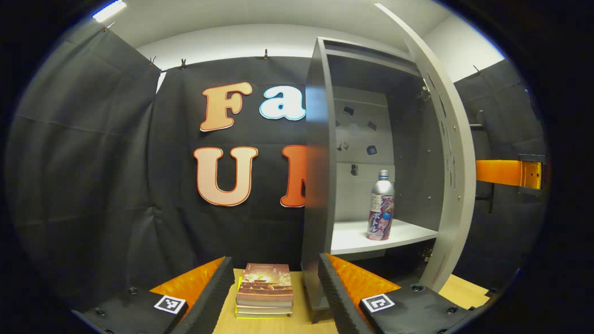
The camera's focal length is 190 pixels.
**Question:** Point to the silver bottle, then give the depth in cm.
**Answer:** column 381, row 205, 40.7 centimetres

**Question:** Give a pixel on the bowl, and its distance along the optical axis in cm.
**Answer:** can't see any bowl

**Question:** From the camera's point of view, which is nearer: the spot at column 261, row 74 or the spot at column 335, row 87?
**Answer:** the spot at column 335, row 87

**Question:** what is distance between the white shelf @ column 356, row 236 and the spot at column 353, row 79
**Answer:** 59.8 centimetres

